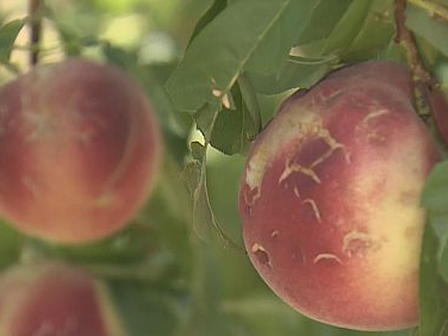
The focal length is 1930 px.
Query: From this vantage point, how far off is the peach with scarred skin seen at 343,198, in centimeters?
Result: 51.1 centimeters
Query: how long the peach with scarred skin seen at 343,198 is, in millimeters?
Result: 70 millimeters
